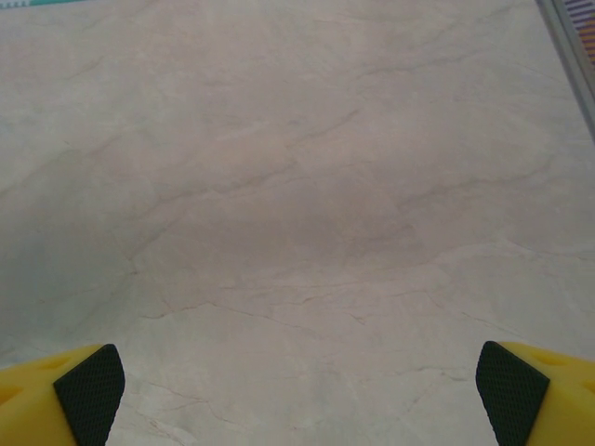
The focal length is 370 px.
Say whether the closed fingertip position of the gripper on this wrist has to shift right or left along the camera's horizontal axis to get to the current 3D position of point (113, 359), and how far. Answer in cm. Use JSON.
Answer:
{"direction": "left", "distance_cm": 4.6}

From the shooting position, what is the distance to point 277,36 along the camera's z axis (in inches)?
18.69

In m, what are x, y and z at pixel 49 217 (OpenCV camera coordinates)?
(-0.269, -0.007, 0.400)

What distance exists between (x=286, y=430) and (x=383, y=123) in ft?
1.059

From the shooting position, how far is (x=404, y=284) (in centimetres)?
33.8

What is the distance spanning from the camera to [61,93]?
18.52 inches

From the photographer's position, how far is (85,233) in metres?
0.389

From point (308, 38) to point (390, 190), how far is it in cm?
23.8

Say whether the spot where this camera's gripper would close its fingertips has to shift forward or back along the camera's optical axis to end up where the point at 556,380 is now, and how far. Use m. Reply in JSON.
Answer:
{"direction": "back", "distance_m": 0.025}

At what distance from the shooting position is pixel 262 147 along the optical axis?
0.410 meters

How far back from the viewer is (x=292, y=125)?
41.8 cm

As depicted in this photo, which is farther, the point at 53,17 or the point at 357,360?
the point at 53,17

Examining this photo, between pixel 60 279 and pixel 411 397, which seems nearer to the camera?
pixel 411 397

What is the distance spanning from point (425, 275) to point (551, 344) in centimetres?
11.6

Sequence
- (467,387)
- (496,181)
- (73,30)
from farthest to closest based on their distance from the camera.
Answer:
(73,30), (496,181), (467,387)

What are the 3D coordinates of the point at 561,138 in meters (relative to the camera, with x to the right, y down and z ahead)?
(0.284, -0.090, 0.382)

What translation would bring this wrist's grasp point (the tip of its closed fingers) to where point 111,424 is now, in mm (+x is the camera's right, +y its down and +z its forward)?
(-47, 15, -3)

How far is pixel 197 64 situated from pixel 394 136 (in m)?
0.267

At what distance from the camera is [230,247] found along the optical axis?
368 millimetres

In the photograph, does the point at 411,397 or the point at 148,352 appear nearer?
the point at 411,397

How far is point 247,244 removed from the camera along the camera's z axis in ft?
1.205

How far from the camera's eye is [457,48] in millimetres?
442

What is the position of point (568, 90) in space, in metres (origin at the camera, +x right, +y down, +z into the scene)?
(0.308, -0.150, 0.405)

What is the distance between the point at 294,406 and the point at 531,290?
234 mm

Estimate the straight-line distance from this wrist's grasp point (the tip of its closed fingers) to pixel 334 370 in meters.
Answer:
0.243

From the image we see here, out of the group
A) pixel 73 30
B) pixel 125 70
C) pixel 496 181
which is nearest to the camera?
pixel 496 181

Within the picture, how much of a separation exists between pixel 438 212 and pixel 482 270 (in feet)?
0.224
